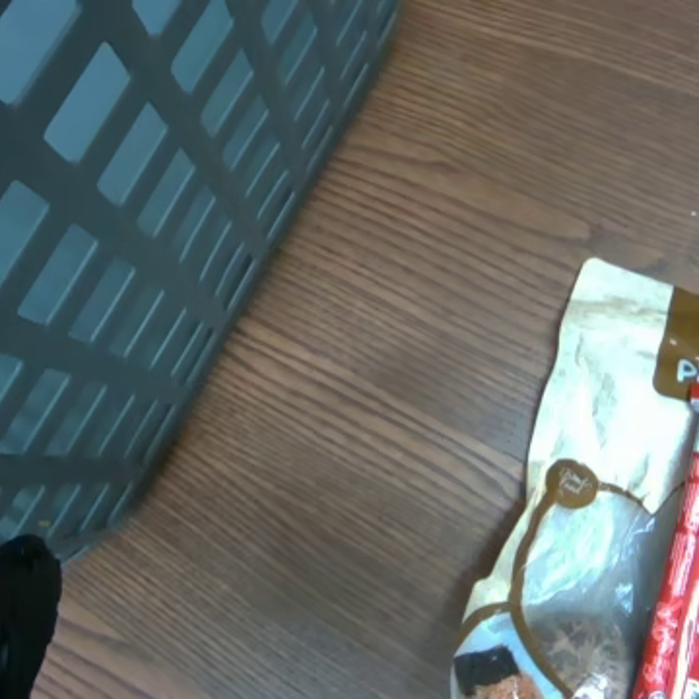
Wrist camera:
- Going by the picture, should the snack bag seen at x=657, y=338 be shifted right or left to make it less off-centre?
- left
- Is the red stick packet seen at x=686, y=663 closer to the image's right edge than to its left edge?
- yes
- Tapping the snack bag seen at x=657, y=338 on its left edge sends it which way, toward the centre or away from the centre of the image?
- away from the centre
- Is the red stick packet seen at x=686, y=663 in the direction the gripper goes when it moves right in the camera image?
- yes
